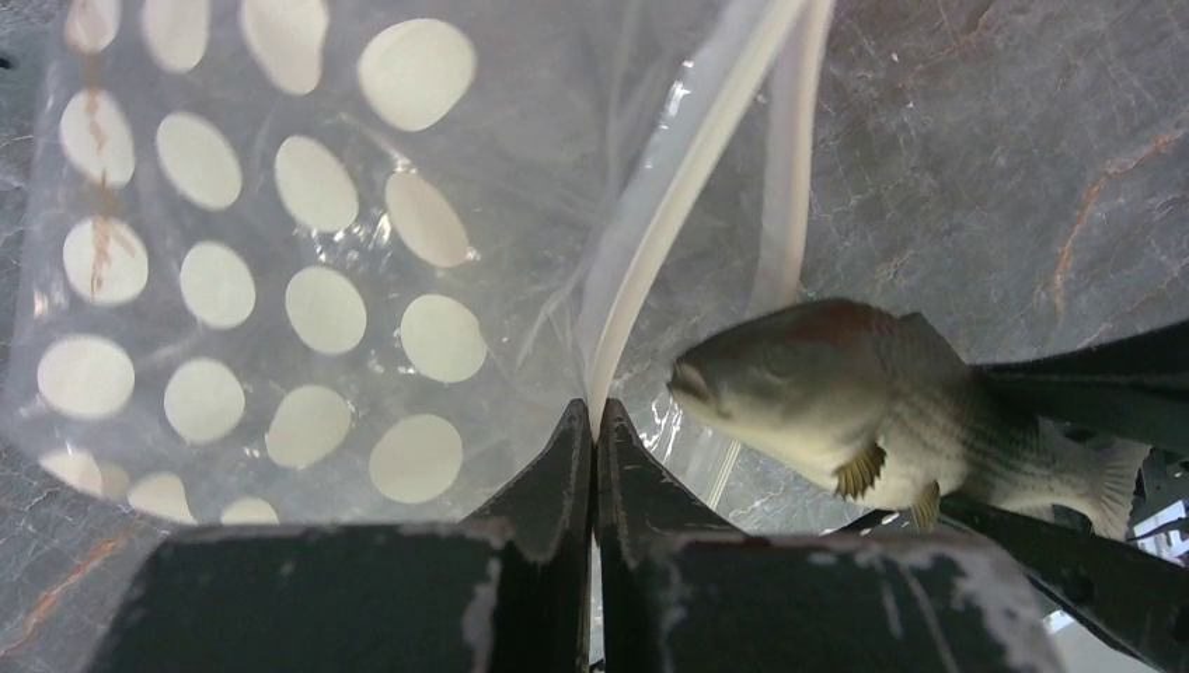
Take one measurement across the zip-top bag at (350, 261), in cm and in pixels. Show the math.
True size: about 32.8 cm
Endpoints: (23, 261), (798, 261)
Size in pixels = 798 - 23 = 775 px
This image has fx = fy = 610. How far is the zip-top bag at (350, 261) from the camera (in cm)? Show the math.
Depth = focal length * true size / size in pixels = 610 * 32.8 / 775 = 25.8 cm
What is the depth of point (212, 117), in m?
0.241
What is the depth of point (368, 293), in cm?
26.6
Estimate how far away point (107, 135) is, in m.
0.232
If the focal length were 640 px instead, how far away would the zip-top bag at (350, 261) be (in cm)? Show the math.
Depth = focal length * true size / size in pixels = 640 * 32.8 / 775 = 27.1 cm
